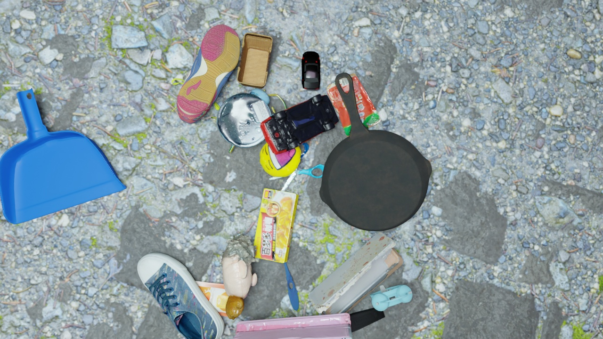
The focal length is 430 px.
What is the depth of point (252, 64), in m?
0.917
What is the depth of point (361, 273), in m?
0.888
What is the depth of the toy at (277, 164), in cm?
94.6
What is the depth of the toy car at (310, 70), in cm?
97.1
